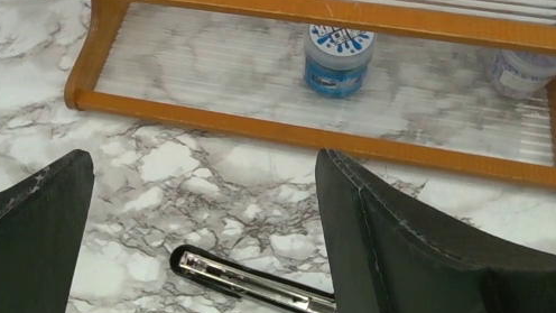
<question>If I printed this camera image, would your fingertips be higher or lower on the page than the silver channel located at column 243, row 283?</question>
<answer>The fingertips are higher in the camera image.</answer>
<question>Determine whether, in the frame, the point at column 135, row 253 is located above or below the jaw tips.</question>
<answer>In the frame, the point at column 135, row 253 is below the jaw tips.</answer>
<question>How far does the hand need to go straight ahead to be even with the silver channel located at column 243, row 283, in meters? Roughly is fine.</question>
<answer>0.06 m ahead.</answer>
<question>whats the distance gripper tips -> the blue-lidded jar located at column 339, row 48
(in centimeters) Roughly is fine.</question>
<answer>31 cm in a straight line.</answer>
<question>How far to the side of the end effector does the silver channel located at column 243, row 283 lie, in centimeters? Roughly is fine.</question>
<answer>2 cm to the right to line up with the silver channel located at column 243, row 283.</answer>
